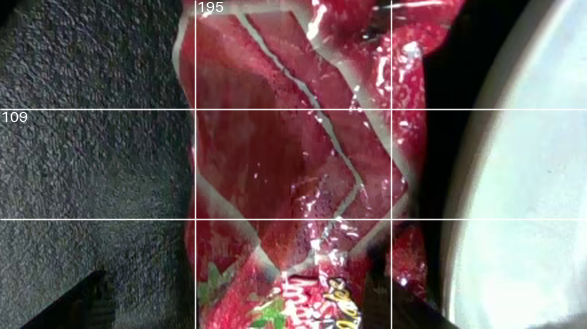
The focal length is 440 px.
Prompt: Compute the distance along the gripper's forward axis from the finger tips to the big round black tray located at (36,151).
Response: 0.008 m

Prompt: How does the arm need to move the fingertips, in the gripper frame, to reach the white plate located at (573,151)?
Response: 0.068 m to the right, 0.032 m up and 0.006 m forward

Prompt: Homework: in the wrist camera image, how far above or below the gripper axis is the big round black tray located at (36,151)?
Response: 0.031 m up

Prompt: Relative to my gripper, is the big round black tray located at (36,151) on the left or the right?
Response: left

